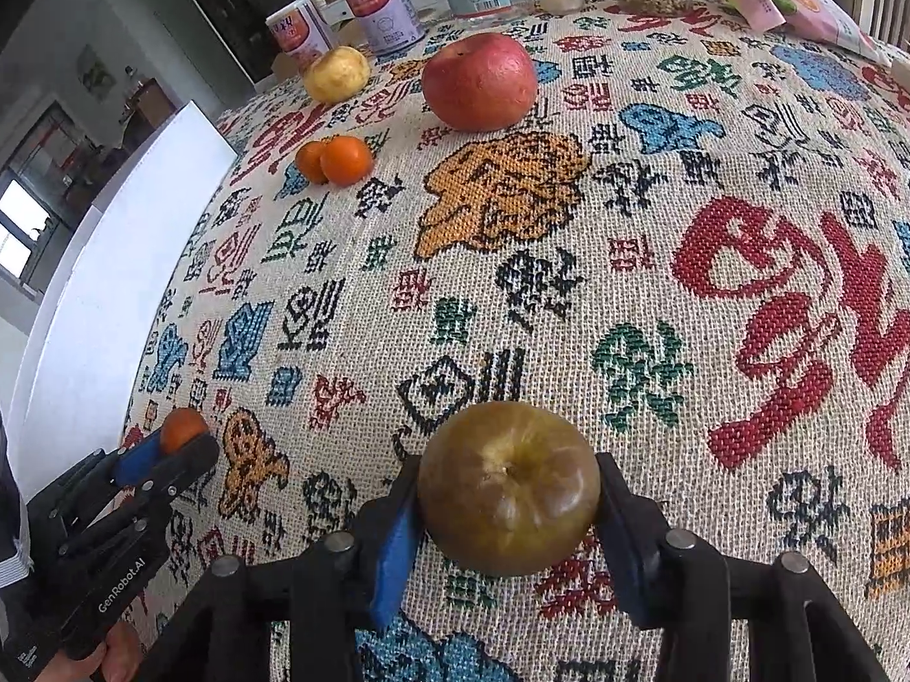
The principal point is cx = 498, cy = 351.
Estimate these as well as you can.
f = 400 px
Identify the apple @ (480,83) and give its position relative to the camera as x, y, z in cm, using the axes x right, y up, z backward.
(-1.3, 14.3, -16.7)
